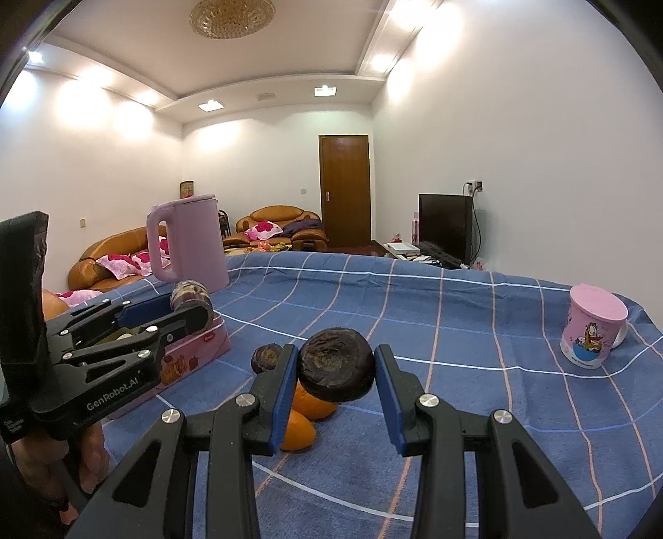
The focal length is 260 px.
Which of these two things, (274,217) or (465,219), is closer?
(465,219)

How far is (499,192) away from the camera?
3.955 ft

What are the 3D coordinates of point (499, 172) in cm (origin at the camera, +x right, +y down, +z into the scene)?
(97.9, -66.8, 116.9)

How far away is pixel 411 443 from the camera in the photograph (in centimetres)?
6.2

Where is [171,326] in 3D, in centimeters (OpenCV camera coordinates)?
(-10.4, 2.6, 13.7)

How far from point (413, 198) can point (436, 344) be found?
2652 mm

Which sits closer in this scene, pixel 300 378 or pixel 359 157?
pixel 300 378

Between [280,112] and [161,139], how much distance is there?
214.3 centimetres

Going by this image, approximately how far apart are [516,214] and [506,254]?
251mm

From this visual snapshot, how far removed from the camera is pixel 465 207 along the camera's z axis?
1.402 metres

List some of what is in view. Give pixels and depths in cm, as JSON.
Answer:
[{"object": "dark round fruit", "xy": [337, 370], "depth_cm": 11.0}]

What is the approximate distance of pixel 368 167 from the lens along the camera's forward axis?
4.152 meters

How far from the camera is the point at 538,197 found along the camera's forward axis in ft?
2.933

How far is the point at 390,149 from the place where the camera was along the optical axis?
123.84 inches

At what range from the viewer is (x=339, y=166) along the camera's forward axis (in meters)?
4.110

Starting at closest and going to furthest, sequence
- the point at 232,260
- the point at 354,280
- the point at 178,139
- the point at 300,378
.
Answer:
the point at 300,378 < the point at 354,280 < the point at 232,260 < the point at 178,139

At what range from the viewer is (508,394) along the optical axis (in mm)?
193

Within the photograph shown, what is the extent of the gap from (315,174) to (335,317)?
4217 mm
